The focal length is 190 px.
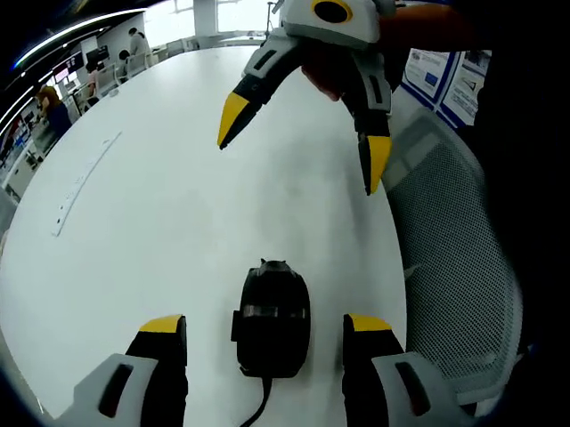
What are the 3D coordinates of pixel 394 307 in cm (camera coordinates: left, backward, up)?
(-14.4, -17.9, -9.9)

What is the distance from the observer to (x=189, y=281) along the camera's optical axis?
0.183 metres

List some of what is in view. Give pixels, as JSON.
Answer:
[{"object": "grey mesh chair", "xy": [454, 268]}]

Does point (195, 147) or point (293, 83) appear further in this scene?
point (293, 83)

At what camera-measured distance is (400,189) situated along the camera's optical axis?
274 millimetres

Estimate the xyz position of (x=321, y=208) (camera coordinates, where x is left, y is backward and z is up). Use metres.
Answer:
(-0.061, -0.239, 0.022)

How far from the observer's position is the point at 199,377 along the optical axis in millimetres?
133

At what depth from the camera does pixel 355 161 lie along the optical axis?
0.293 metres

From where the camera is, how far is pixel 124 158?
0.274 metres

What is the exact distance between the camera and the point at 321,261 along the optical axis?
0.205 m

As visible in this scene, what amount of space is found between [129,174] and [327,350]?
39.0 cm

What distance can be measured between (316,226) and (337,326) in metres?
0.119

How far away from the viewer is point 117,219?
21.1cm

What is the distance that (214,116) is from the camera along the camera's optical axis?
0.338m

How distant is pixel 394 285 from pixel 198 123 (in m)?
0.441

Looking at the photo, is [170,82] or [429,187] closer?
[429,187]

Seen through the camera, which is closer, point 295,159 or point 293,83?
point 295,159

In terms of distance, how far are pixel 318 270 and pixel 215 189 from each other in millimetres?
166
